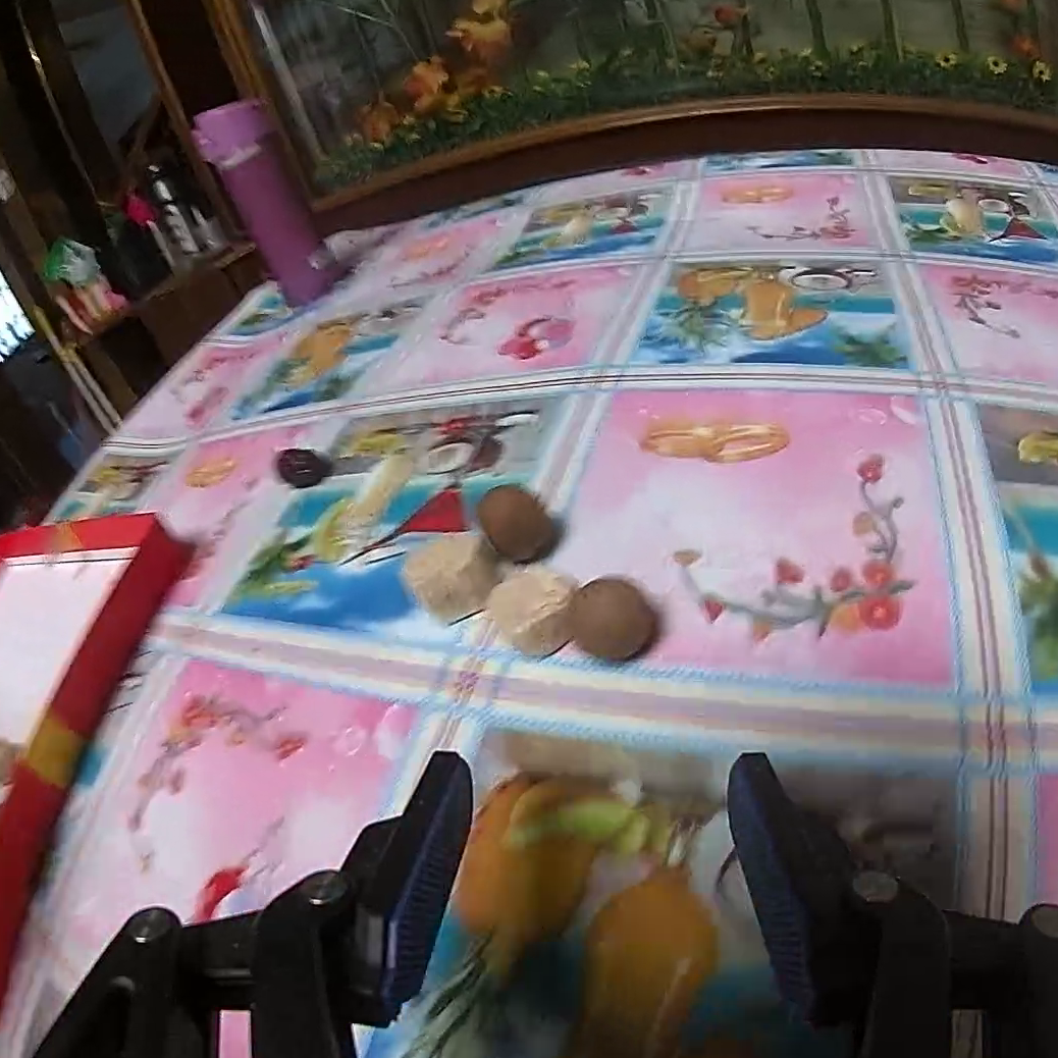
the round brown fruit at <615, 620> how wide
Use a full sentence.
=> Width-wise, the round brown fruit at <615, 620> comes in at 0.022 metres.
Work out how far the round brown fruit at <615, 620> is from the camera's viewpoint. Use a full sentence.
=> In this image, the depth of the round brown fruit at <615, 620> is roughly 0.163 metres.
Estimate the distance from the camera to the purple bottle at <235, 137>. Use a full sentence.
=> In camera coordinates, the purple bottle at <235, 137> has a depth of 0.354 metres.
